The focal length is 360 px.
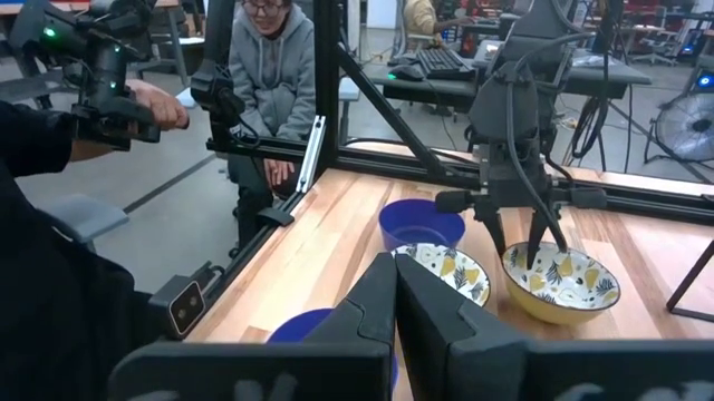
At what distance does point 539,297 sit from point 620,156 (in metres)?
3.086

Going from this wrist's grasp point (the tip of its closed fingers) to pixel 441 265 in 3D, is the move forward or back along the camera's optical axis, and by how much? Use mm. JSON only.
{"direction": "forward", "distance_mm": 324}

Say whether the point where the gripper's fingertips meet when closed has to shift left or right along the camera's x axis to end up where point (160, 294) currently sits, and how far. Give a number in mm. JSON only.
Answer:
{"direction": "left", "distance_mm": 205}

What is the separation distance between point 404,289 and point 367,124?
2279 mm

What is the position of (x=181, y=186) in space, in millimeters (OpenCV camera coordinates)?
(-1094, -98, 2237)

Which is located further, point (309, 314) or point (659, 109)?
point (659, 109)

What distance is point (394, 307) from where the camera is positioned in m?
0.075

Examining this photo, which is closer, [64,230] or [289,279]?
[289,279]

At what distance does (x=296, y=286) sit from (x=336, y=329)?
0.396 metres

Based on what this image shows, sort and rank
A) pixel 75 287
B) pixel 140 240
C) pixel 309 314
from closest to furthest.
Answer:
pixel 309 314 < pixel 75 287 < pixel 140 240

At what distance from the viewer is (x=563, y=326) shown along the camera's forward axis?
1.320ft

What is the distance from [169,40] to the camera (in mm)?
3724

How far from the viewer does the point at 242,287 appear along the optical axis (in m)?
0.438

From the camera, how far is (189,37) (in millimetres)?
3619

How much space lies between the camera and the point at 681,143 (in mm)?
2860

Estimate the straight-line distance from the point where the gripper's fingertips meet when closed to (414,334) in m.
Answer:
0.030

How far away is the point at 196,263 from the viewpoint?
1.636 metres

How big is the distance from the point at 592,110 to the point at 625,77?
1.109ft

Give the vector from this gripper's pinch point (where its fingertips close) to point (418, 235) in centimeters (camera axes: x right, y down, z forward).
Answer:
(7.6, 2.9, 41.4)

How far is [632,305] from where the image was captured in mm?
434

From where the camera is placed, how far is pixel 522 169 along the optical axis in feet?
1.213

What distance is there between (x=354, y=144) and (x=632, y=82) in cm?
78.2

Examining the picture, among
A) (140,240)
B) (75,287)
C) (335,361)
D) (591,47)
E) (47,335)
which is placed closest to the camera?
(335,361)

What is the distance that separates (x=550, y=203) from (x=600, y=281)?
4.25 inches

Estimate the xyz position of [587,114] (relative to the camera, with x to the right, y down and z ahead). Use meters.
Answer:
(0.821, -0.316, 1.291)

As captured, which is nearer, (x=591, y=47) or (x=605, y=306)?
(x=605, y=306)

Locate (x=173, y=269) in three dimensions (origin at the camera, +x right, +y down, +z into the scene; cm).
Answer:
(-81.9, 29.6, 160.2)
